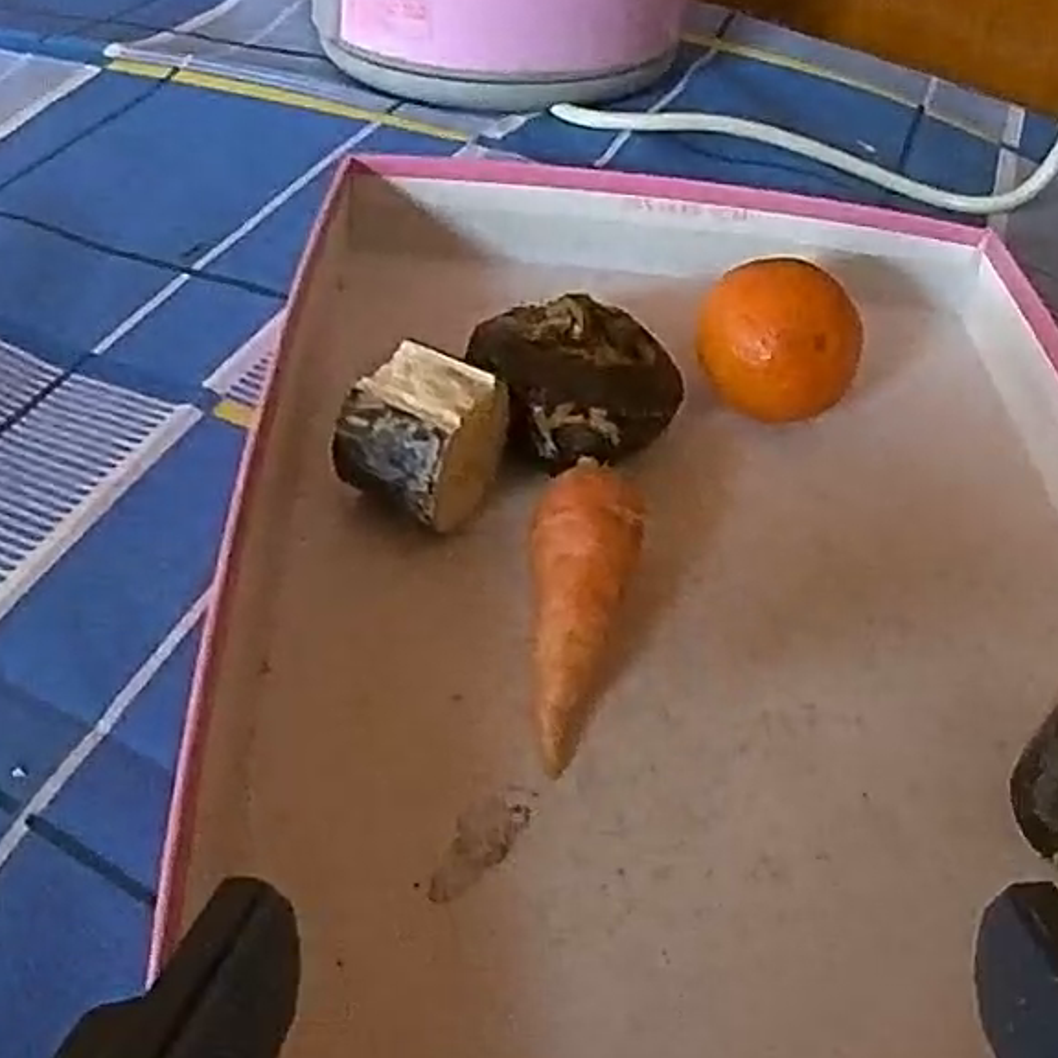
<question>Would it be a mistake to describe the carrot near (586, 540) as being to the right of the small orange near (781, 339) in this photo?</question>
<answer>yes</answer>
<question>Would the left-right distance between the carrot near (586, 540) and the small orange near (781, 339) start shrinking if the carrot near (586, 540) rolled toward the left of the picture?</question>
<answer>no</answer>
